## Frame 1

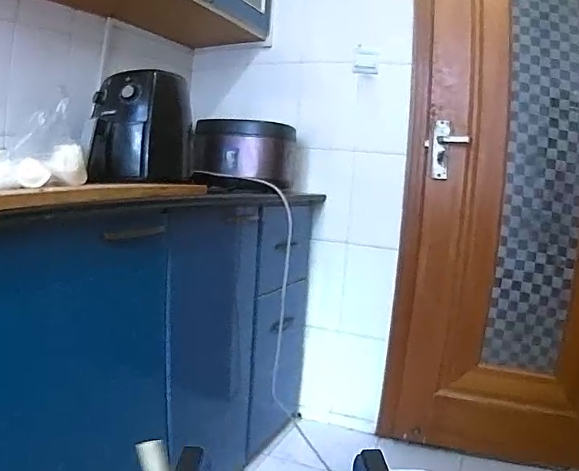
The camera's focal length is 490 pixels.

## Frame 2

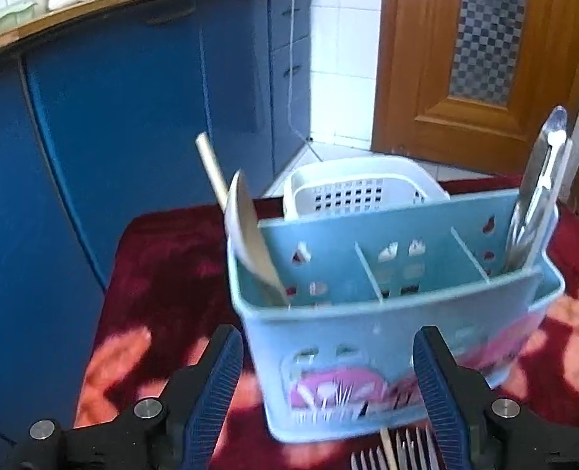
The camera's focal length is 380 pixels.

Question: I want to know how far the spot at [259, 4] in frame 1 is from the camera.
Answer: 1.5 metres.

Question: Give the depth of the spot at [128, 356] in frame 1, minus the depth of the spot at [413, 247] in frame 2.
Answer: 0.6 metres.

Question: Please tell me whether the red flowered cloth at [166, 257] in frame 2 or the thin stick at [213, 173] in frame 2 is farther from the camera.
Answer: The red flowered cloth.

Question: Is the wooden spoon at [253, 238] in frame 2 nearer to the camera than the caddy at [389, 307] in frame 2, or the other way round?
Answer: The caddy.

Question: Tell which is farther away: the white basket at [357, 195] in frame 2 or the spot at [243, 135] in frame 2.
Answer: The spot at [243, 135] in frame 2.

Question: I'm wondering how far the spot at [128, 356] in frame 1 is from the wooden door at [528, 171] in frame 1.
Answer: 1.2 metres.

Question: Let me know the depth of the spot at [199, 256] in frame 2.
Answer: 0.4 metres.

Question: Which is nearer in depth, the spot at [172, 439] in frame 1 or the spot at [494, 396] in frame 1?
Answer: The spot at [172, 439] in frame 1.

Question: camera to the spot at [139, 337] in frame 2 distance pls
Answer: 0.3 metres.

